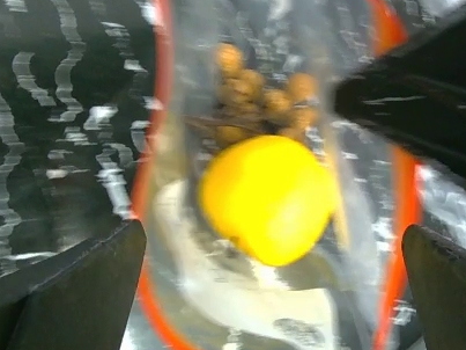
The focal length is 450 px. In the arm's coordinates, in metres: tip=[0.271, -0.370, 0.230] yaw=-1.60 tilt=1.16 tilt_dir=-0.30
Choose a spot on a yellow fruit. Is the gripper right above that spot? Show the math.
Yellow fruit: at (266, 192)
Where the gripper would land: (121, 260)
Error right in the image ≈ 0.051 m
Error up in the image ≈ 0.036 m
Image right, in the arm's axes = (cos(yaw), sin(yaw)) = (cos(-1.60), sin(-1.60)) = (-0.029, -1.000)
Image up, in the arm's axes = (-sin(yaw), cos(yaw)) = (1.000, -0.029)
Move = error right × image right + error up × image up = 0.051 × (-0.029, -1.000) + 0.036 × (1.000, -0.029) = (0.035, -0.052) m
Target = tip + move = (0.271, -0.370) + (0.035, -0.052) = (0.306, -0.422) m
Distance to move = √(0.035² + (-0.052)²) = 0.063 m
Lined up (within 0.02 m)? 0.063 ≥ 0.02, so no
